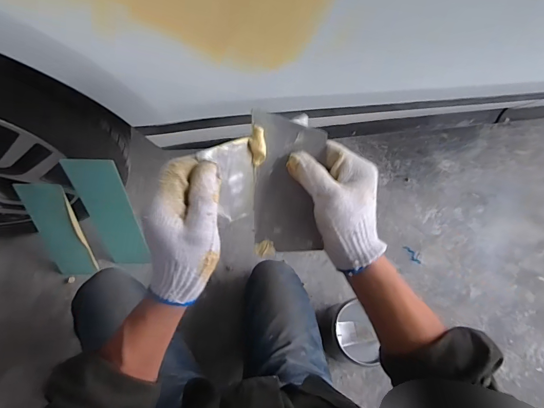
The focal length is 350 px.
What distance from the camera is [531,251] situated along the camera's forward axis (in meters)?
1.07

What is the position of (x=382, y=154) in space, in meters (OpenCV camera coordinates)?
(0.359, -0.161, 1.145)

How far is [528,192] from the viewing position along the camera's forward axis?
1.10m

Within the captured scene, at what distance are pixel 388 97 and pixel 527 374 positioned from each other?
817 mm

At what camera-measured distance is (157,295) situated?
31.8 cm

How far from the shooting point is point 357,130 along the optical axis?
82.0 cm

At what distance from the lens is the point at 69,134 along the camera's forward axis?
0.63 metres

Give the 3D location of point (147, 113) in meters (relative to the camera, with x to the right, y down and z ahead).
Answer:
(-0.204, -0.147, 0.565)

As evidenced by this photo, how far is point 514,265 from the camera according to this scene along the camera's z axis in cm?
105.3

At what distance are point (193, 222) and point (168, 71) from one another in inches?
13.18

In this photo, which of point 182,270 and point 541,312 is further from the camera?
point 541,312

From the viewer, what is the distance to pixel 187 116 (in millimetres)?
592

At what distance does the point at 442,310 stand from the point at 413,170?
0.43 meters

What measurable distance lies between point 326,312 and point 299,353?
0.961 ft

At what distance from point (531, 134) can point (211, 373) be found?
1.33 m

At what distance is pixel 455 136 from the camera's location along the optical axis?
1215mm

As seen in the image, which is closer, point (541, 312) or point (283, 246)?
point (283, 246)

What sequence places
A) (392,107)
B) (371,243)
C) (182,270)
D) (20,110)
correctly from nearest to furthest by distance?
(182,270) → (371,243) → (20,110) → (392,107)

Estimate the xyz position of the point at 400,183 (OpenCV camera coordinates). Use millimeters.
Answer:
(405, -64, 1112)

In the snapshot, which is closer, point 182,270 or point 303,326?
point 182,270

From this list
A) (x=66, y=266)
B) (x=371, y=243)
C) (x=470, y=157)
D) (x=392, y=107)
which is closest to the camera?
(x=371, y=243)

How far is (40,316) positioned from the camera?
94.7cm

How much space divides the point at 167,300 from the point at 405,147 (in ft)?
3.39
